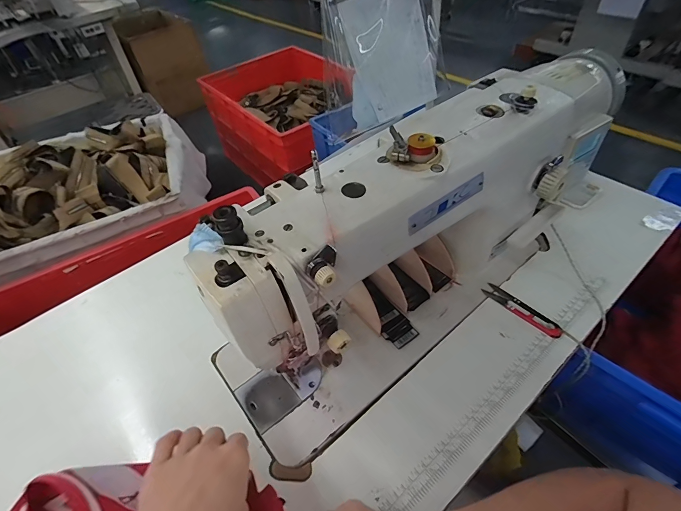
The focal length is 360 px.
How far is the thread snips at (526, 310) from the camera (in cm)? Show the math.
Edge pixels: (483, 289), (559, 337)
Real size ≈ 11.7 cm
Size in the image = sqrt((559 - 483)^2 + (337 - 289)^2) = 90 px
Distance = focal length * real size / size in the image = 360 * 11.7 / 90 = 46.8 cm
